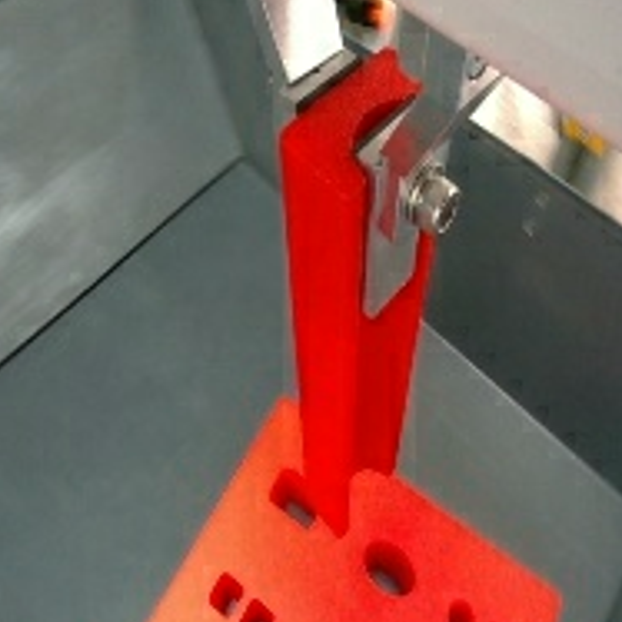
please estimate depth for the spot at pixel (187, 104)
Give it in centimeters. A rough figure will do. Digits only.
58
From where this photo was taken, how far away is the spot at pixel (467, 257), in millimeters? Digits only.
458
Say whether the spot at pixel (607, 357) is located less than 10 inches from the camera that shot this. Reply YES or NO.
NO
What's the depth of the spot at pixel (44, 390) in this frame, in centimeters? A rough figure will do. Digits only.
47
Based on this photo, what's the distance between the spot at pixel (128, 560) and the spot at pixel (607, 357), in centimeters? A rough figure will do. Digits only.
40
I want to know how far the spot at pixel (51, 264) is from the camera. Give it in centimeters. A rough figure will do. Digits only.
51
